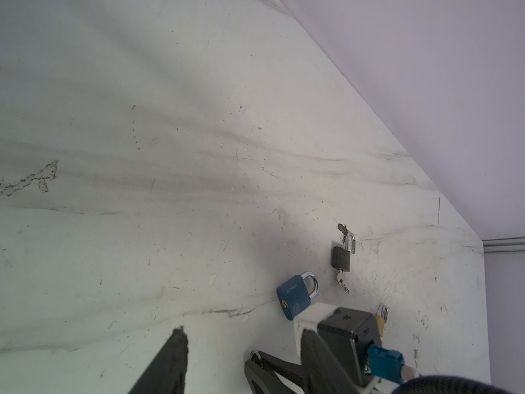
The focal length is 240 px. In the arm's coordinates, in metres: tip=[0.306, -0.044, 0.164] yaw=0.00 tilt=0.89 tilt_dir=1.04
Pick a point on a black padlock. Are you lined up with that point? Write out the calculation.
Black padlock: at (342, 252)
Spot straight below the gripper: (157, 309)
Offset right in the image ~ 0.247 m
Offset up in the image ~ 0.059 m
Image right, in the arm's axes = (cos(yaw), sin(yaw)) = (cos(0.00), sin(0.00)) = (1.000, 0.000)
Image up, in the arm's axes = (-sin(yaw), cos(yaw)) = (0.000, 1.000)
Move = offset right * image right + offset up * image up = 0.247 * (1.000, 0.000) + 0.059 * (0.000, 1.000) = (0.247, 0.059) m
Target = tip + move = (0.306, -0.044) + (0.247, 0.059) = (0.553, 0.015) m
Length of the move = sqrt(0.247**2 + 0.059**2) = 0.254 m
Lined up (within 0.02 m)? 0.254 >= 0.02, so no
